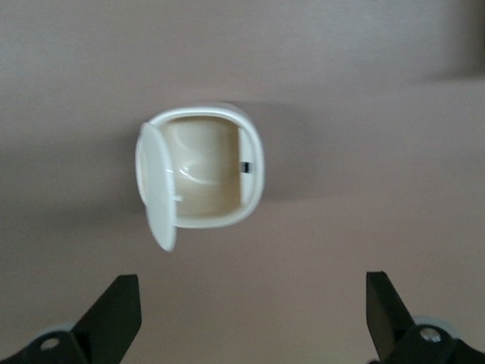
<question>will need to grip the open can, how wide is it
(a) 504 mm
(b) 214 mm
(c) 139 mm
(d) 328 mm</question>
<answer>(c) 139 mm</answer>
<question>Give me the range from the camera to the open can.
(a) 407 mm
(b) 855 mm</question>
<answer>(a) 407 mm</answer>
